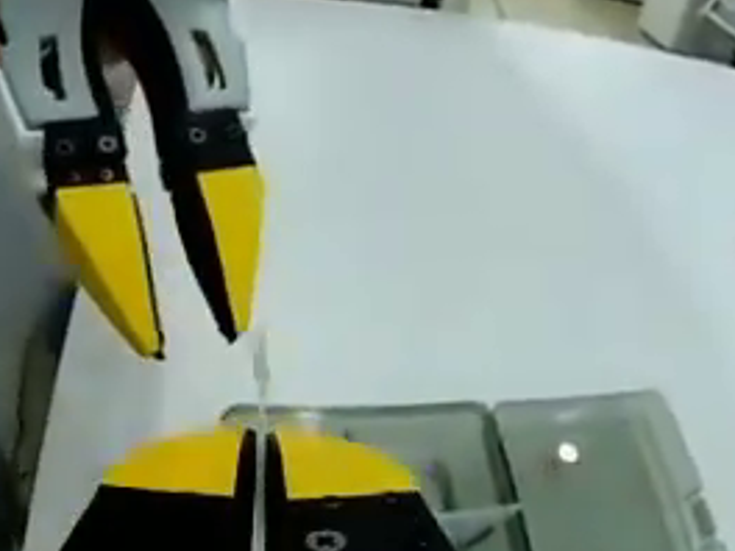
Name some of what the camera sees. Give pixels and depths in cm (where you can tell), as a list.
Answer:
- thin clear divider (260, 379)
- box (608, 527): 24.4 cm

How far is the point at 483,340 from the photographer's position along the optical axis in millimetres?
349

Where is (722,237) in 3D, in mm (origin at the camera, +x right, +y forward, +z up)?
(339, 487, 19)

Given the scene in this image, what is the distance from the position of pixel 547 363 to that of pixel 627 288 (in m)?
0.11

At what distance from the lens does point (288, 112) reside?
0.49 m

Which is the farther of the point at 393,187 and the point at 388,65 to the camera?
the point at 388,65

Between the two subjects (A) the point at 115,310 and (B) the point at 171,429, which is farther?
(B) the point at 171,429

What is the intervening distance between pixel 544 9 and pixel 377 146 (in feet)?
11.37

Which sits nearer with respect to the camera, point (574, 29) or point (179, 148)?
point (179, 148)

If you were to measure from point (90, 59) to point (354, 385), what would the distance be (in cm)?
20.9

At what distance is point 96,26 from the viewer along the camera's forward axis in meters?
0.17

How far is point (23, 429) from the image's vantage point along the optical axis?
0.26m

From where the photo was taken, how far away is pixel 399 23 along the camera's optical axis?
27.61 inches

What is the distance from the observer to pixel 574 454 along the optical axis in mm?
269

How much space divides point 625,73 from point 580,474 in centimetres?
66.5

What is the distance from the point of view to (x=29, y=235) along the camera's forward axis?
0.28 metres

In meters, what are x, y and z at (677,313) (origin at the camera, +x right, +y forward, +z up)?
(0.234, 0.401, -0.037)

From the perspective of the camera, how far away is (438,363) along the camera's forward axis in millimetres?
330
